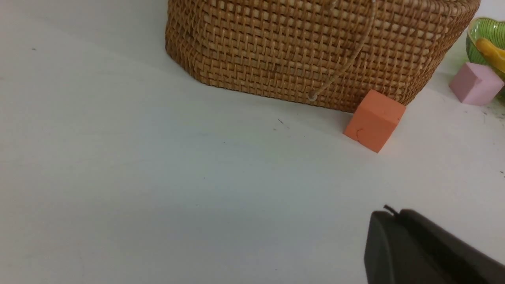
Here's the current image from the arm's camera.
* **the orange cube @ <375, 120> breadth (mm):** 35
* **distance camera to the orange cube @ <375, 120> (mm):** 301
